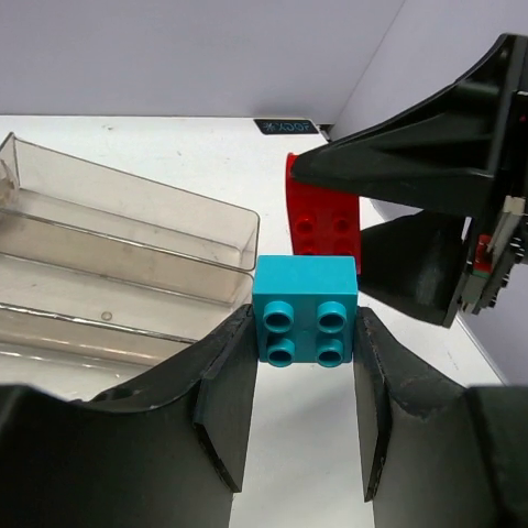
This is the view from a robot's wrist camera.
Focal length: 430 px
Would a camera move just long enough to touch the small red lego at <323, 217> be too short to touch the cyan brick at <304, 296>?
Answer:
no
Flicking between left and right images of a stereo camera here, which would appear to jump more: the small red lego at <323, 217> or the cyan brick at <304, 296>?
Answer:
the cyan brick
